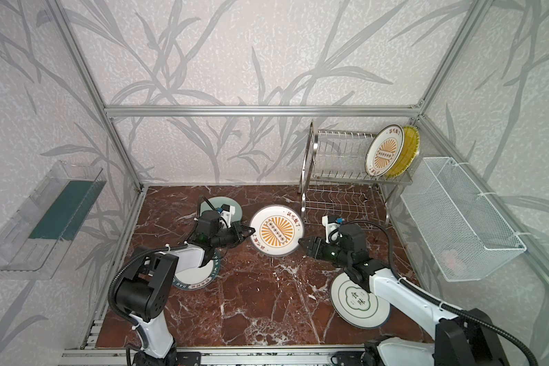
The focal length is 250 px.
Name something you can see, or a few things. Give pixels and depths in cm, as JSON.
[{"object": "yellow grid plate", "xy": [412, 139], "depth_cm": 80.7}, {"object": "aluminium cage frame", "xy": [109, 111], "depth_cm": 96.1}, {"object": "white wire mesh basket", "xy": [477, 245], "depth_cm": 61.2}]
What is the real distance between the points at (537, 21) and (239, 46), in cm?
75.2
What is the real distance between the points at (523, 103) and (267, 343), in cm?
94.5
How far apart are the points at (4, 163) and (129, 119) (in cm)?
49.2
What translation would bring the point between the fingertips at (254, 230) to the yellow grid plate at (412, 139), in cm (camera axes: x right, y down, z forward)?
49.9, -29.8, -11.0
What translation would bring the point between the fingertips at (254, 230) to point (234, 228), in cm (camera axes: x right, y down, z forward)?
-6.6, -1.4, -8.7
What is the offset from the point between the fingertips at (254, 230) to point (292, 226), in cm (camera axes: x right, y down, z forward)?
13.7, -1.4, 0.0
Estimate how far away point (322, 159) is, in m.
1.180
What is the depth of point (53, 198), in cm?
74.3
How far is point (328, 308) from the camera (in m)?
0.863
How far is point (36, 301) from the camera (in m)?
0.689
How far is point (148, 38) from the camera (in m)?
0.802
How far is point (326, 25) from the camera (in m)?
0.780
